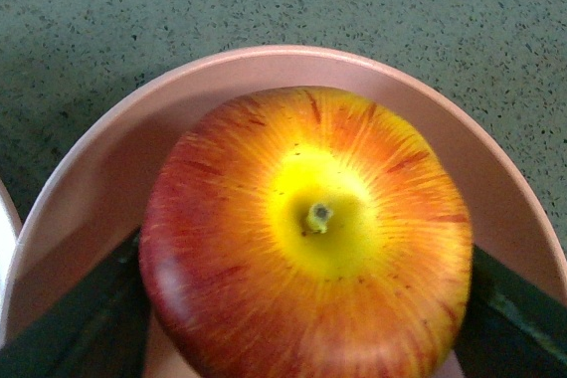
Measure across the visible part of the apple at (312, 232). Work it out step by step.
True size ≈ 6.2 cm
Opposite edges: (141, 232), (471, 232)
Apparent size = 471 − 141 = 330 px
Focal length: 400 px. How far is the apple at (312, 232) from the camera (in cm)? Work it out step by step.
Distance = focal length × true size / apparent size = 400 × 6.2 / 330 = 7.5 cm
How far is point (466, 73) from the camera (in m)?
0.185
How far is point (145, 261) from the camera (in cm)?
7.3
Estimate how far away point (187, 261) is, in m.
0.068
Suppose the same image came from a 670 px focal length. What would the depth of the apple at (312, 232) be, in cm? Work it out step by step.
Distance = focal length × true size / apparent size = 670 × 6.2 / 330 = 12.6 cm
